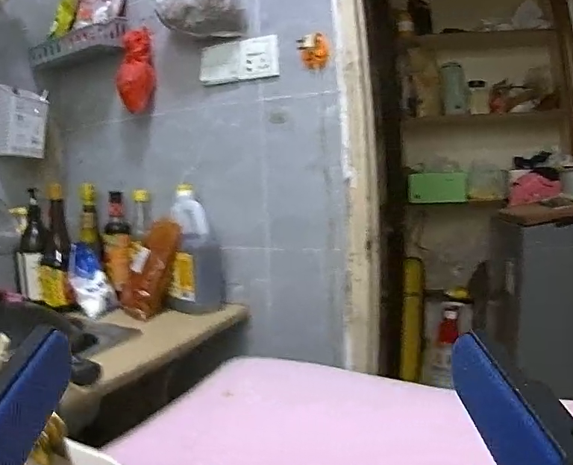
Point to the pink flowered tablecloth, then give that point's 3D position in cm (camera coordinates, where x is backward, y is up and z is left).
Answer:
[336,453], at (-37.9, -20.0, -4.7)

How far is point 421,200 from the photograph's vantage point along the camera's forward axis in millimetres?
1906

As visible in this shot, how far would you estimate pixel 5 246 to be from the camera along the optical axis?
89.9 cm

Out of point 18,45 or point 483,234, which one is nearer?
point 18,45

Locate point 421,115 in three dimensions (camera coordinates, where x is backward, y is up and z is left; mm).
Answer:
(-1975, 522, -616)

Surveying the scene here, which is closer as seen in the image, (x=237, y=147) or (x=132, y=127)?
(x=237, y=147)

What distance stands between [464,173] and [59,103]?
158.7 centimetres

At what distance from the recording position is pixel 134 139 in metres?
1.000

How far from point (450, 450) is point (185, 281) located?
2.029 feet

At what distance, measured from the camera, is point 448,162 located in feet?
6.612

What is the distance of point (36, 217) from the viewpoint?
0.902 m

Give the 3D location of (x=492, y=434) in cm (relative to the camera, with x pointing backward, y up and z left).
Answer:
(-8.7, -4.5, -4.6)

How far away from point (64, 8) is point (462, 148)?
5.657ft

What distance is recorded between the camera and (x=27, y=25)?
947 millimetres

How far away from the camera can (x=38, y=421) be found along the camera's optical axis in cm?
8.4

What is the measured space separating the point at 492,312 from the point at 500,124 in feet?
3.023

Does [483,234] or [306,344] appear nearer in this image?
[306,344]

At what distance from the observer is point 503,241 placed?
126.8 centimetres
